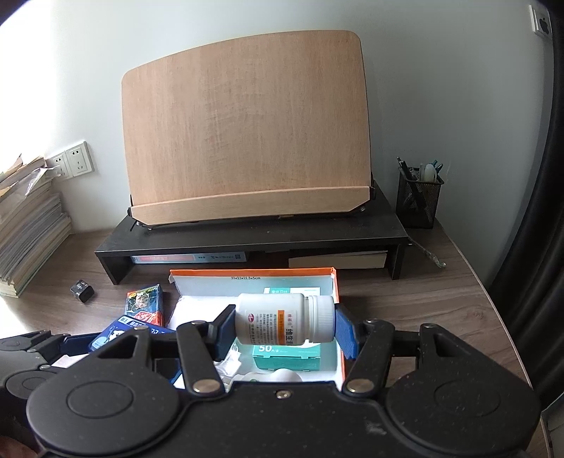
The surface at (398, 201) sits forty-seven centimetres from the camera.
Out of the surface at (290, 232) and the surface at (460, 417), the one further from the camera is the surface at (290, 232).
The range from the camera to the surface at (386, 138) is forty-five centimetres.
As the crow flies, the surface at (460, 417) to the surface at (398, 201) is forty-nine centimetres.
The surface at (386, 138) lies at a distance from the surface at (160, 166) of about forty-one centimetres.
